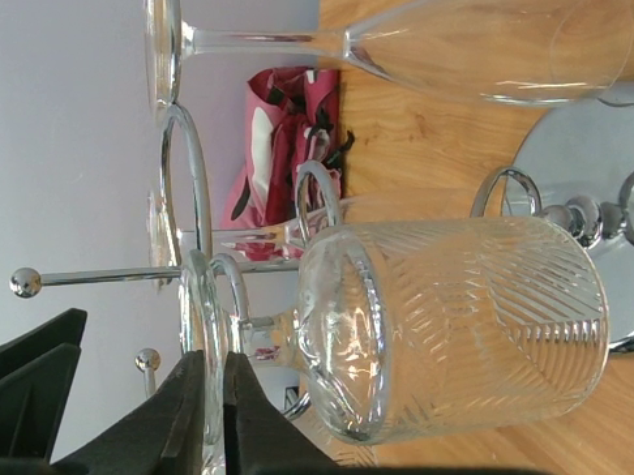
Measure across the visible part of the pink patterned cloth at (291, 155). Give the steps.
Real size ~ 20.0 cm
Edge pixels: (278, 224), (309, 67)
Apparent size = sqrt((309 - 278)**2 + (224 - 67)**2) = 160 px
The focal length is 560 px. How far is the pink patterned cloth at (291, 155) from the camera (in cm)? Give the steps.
Distance = focal length * real size / apparent size = 560 * 20.0 / 160 = 70.0 cm
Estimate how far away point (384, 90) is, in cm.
55.3
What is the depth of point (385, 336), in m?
0.134
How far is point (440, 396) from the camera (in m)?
0.136
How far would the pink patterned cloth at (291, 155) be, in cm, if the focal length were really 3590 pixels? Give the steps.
Distance = focal length * real size / apparent size = 3590 * 20.0 / 160 = 448.8 cm
